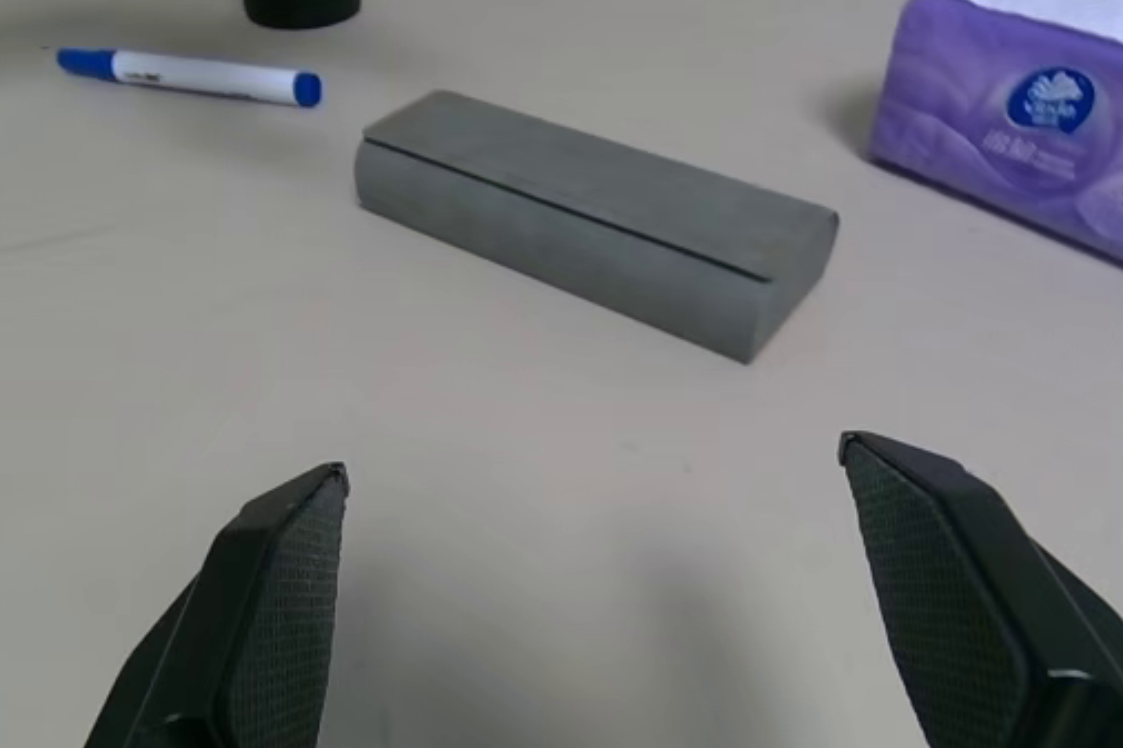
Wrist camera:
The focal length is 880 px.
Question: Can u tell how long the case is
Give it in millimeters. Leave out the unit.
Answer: 162

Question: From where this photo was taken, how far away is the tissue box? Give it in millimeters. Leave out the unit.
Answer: 280

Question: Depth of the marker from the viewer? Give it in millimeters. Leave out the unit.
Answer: 394

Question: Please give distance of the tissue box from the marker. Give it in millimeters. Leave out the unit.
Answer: 357

